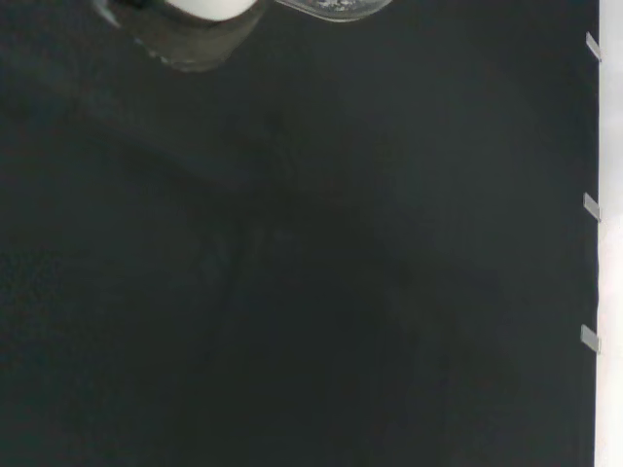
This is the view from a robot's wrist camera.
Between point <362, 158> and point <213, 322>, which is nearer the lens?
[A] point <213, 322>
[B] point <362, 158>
A
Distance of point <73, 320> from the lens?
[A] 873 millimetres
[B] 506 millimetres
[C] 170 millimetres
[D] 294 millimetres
D
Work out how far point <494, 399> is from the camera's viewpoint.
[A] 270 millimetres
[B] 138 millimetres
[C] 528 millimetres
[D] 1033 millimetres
C
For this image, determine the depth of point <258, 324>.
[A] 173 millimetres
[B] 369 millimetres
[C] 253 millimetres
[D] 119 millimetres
B
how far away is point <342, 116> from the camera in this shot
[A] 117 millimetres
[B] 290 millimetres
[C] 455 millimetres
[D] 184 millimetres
C
